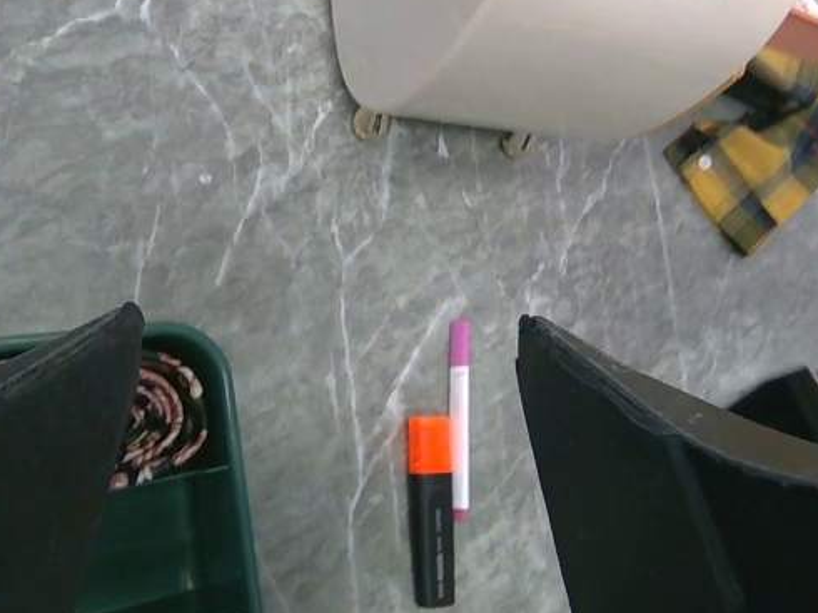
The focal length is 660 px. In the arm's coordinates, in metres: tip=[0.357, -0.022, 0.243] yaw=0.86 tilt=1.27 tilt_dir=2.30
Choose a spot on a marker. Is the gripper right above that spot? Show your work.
Marker: at (461, 328)
Going straight down, the gripper lands at: (206, 406)
Offset right in the image ≈ 0.175 m
Offset up in the image ≈ 0.069 m
Image right, in the arm's axes = (cos(yaw), sin(yaw)) = (cos(0.86), sin(0.86)) = (0.652, 0.758)
Image up, in the arm's axes = (-sin(yaw), cos(yaw)) = (-0.758, 0.652)
Move = offset right × image right + offset up × image up = 0.175 × (0.652, 0.758) + 0.069 × (-0.758, 0.652) = (0.062, 0.178) m
New position = tip + move = (0.357, -0.022) + (0.062, 0.178) = (0.419, 0.156) m
Length of the move = √(0.062² + 0.178²) = 0.188 m
Lined up (within 0.02 m)? 0.188 ≥ 0.02, so no
